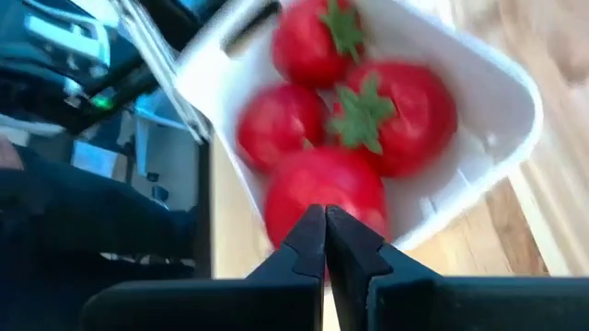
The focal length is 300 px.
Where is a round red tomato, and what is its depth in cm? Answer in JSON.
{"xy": [393, 123], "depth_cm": 14.9}
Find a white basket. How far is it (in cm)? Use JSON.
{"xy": [230, 82], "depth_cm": 22.4}
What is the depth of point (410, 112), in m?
0.146
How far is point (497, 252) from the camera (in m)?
0.160
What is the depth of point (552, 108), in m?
0.166
